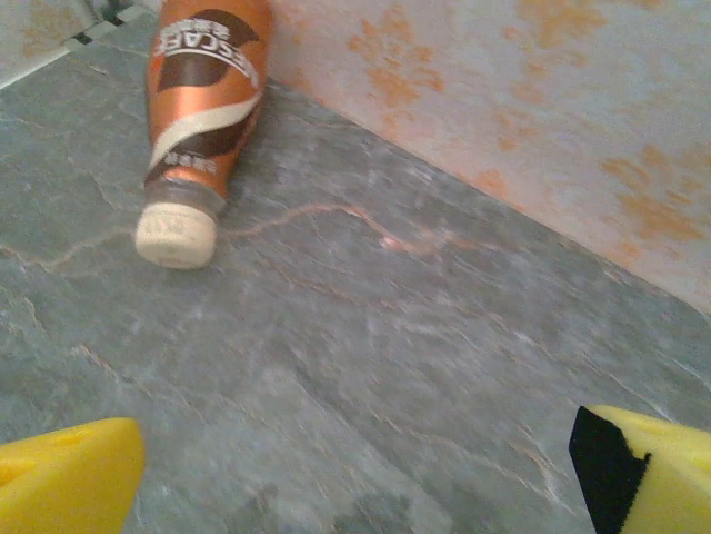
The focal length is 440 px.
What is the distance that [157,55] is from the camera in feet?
0.672

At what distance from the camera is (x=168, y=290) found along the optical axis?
0.654 ft

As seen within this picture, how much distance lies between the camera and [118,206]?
8.92 inches

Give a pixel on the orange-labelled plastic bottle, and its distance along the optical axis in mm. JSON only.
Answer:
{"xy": [204, 89], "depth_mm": 199}

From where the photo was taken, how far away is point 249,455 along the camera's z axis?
16.2 centimetres

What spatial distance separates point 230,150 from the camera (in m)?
0.209

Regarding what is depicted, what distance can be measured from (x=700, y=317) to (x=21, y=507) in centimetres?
23.0

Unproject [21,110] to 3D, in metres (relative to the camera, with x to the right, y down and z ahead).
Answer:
(-0.205, -0.098, 0.270)

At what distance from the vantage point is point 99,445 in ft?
0.269

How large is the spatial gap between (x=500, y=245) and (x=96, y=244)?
0.197 meters

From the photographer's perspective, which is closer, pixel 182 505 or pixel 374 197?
pixel 182 505

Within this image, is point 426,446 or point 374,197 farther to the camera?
point 374,197

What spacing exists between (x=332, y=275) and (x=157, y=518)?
0.375ft

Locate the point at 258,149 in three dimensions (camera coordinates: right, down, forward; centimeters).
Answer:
(-5.1, -6.6, 24.4)

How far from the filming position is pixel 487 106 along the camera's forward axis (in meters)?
0.201

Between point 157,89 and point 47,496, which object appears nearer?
point 47,496

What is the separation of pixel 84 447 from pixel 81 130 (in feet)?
0.789

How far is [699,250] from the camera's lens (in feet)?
0.583
